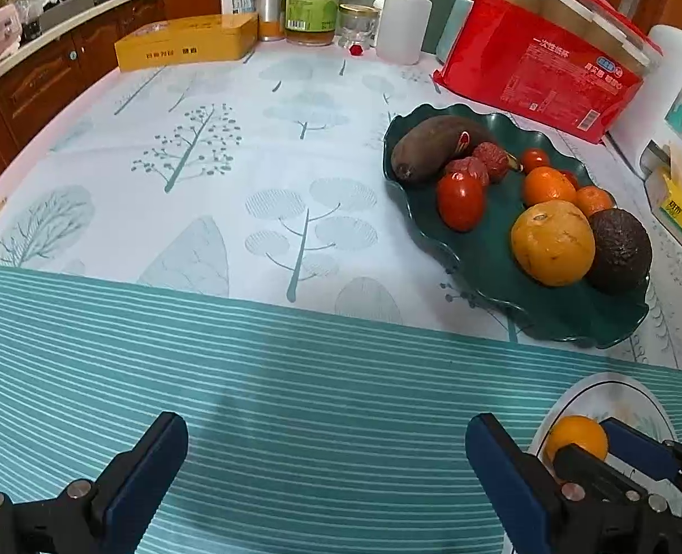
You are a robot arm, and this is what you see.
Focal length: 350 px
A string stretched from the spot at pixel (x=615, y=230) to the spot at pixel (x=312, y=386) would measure 22.2 cm.
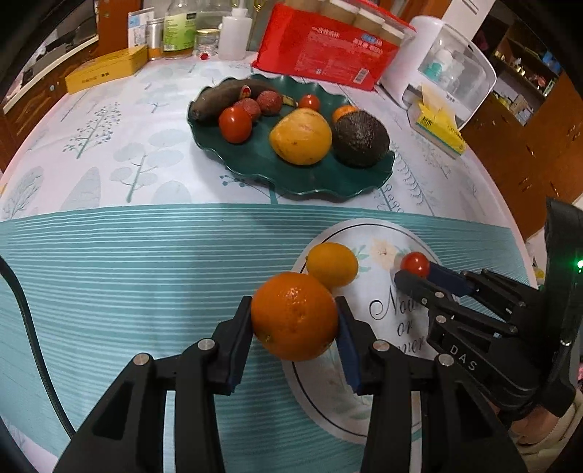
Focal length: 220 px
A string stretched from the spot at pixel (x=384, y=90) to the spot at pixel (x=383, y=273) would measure 57.0 cm.
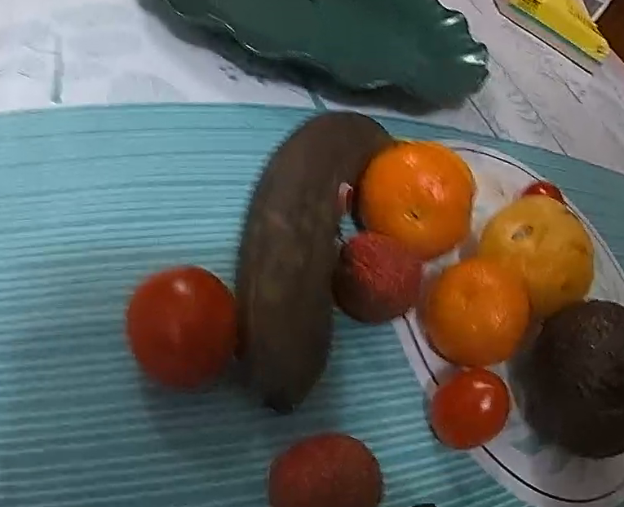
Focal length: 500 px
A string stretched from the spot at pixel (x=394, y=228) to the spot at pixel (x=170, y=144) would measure 9.7 cm.
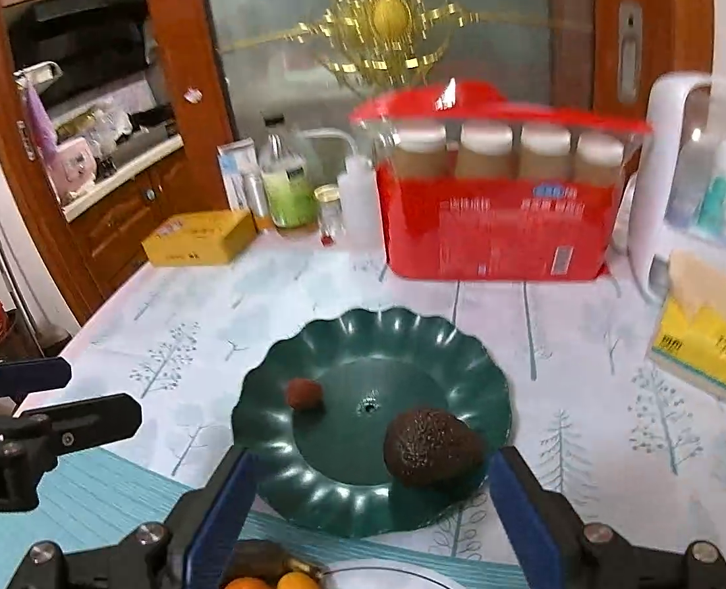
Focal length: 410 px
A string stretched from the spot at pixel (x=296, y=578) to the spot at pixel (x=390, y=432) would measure 12.6 cm.
